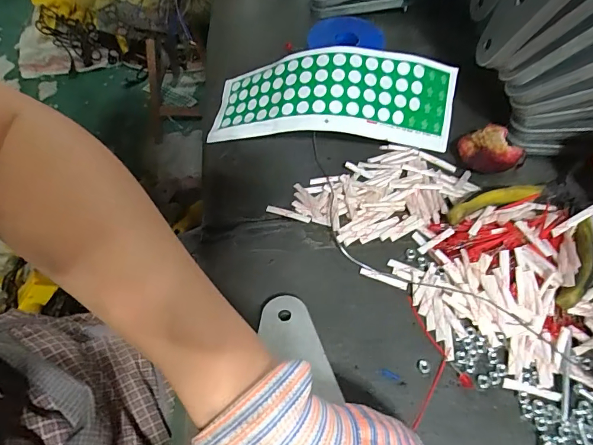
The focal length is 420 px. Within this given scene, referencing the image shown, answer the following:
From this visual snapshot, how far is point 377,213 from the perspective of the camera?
12.43 inches

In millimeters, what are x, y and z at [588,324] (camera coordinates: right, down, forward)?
(185, 65, 265)

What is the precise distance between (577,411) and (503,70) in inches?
9.30

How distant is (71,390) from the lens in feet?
0.967

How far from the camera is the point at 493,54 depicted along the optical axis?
30.2cm

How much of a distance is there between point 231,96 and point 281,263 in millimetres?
169

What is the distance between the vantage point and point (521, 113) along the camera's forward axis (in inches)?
13.03

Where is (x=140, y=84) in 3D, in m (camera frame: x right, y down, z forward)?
(-0.580, -0.514, 1.559)

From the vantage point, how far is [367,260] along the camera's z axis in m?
0.296

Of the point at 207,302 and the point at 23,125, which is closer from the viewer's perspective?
the point at 207,302

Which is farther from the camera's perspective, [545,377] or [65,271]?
[545,377]

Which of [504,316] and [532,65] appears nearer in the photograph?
[504,316]

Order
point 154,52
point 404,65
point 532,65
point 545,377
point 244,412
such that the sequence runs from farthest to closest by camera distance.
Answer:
point 154,52 → point 404,65 → point 532,65 → point 545,377 → point 244,412

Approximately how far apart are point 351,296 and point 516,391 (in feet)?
0.366

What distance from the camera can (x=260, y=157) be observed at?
0.359 meters

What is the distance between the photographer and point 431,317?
10.69 inches

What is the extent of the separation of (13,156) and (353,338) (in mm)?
216

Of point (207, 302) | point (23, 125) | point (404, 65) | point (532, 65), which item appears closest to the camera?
point (207, 302)

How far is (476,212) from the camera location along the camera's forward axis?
308mm

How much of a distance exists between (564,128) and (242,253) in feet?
0.881

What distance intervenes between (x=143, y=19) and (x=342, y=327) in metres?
1.012

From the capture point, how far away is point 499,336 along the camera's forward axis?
10.32 inches

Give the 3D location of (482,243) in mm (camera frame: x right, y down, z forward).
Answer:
(131, 15, 296)
